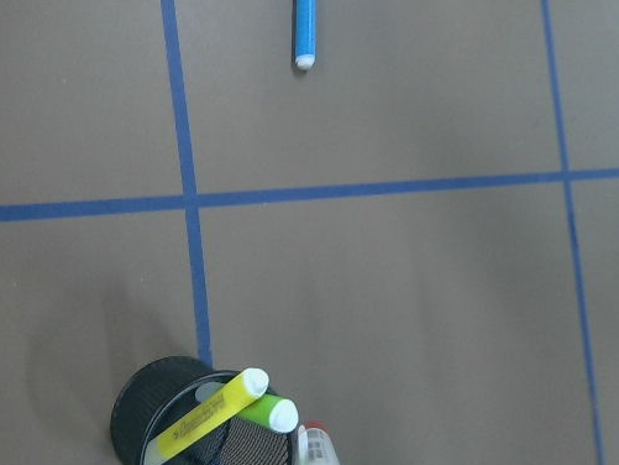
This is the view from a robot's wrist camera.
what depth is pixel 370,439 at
Around 46.9 centimetres.
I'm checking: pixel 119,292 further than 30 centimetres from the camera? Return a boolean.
True
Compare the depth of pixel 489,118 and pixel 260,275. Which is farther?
Pixel 489,118.
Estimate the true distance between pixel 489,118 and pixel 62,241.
Around 39.9 centimetres.
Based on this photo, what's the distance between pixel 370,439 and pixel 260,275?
Around 16.3 centimetres.
